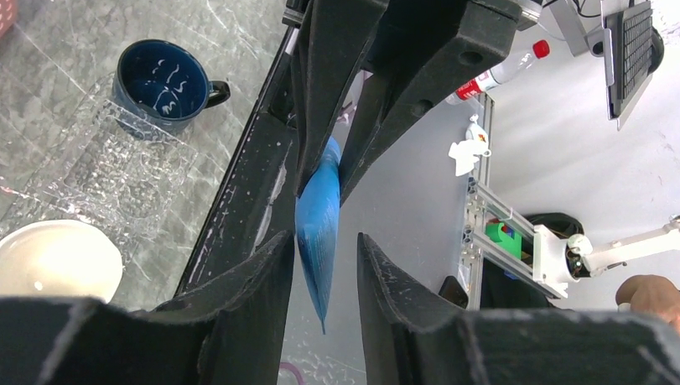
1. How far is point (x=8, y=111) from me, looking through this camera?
Roughly 0.360 m from the viewpoint.
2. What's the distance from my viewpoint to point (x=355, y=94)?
Roughly 0.665 m from the viewpoint.
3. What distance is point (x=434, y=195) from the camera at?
Approximately 0.751 m.
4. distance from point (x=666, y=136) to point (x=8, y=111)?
Around 1.687 m.
